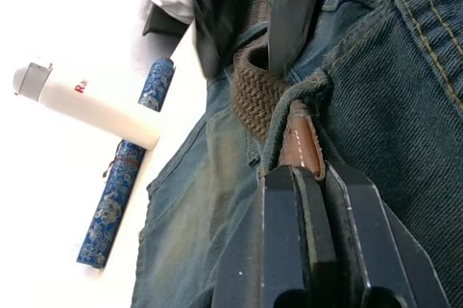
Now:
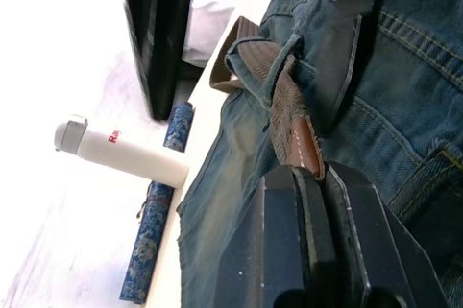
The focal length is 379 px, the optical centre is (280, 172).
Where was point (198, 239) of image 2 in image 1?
[163, 207]
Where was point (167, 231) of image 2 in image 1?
[134, 194]
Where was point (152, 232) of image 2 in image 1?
[117, 194]
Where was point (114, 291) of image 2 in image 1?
[72, 252]
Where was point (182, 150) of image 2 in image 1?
[158, 109]
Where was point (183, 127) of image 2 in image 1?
[162, 84]
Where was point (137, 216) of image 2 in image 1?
[103, 175]
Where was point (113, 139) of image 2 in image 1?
[81, 89]
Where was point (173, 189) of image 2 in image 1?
[144, 150]
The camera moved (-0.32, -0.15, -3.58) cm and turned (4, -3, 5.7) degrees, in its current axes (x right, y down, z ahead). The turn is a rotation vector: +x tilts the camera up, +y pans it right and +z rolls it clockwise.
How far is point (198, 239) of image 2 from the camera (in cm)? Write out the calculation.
In image 1: (163, 207)
Lens distortion: small
With the camera's turn undone = (163, 207) rotated by (-4, 3, -5.7) degrees = (189, 244)
Parallax in x = 189 - 198 = -9 px, too small to triangulate
Depth by eye ≈ 45.3 cm
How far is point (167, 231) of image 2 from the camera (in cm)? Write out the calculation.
In image 1: (134, 194)
Lens distortion: small
With the camera's turn undone = (134, 194) rotated by (-4, 3, -5.7) degrees = (159, 233)
Parallax in x = 159 - 167 = -8 px, too small to triangulate
Depth by eye ≈ 65.0 cm
